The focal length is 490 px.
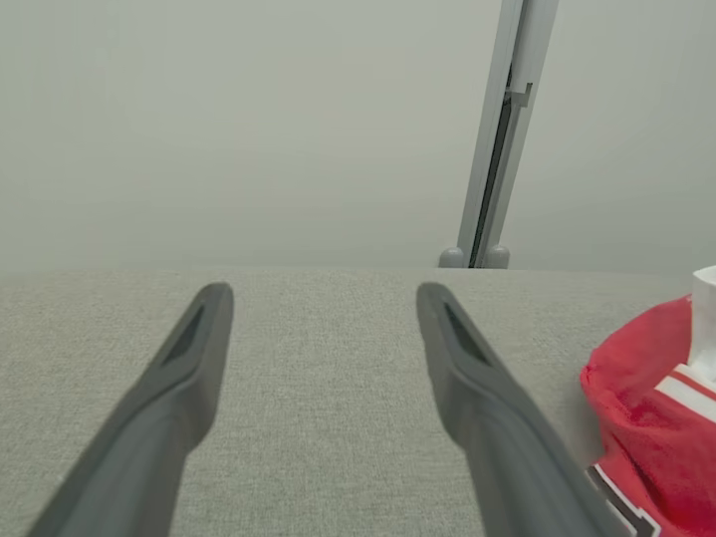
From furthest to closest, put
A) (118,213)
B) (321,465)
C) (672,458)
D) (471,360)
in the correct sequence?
(118,213) → (321,465) → (672,458) → (471,360)

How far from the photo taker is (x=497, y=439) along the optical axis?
71 millimetres

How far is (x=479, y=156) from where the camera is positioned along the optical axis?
751 millimetres

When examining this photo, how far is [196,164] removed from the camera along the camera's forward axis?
2.273 ft

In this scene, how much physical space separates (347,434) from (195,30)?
0.56m

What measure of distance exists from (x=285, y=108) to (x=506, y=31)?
324mm

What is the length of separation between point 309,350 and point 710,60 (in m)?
0.78

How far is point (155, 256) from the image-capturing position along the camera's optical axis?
75.0 centimetres

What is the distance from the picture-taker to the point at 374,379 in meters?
0.31

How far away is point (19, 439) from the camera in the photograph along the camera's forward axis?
0.25 m

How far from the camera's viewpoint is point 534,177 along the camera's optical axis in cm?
78.5

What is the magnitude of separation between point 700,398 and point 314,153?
1.919 ft

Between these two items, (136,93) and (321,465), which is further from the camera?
(136,93)

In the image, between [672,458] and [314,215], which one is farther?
[314,215]

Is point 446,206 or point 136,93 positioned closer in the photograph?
point 136,93

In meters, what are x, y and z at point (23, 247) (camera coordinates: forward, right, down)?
(0.710, -0.505, -0.031)

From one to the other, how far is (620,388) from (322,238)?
565 mm

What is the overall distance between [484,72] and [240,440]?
0.62 meters

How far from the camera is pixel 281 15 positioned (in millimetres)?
620

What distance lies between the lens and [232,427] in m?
0.27

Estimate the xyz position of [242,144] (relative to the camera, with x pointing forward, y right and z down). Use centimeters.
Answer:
(69.0, -16.5, -17.7)

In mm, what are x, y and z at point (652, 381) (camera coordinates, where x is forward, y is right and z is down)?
(242, 144, 55)

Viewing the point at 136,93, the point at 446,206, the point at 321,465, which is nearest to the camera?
the point at 321,465
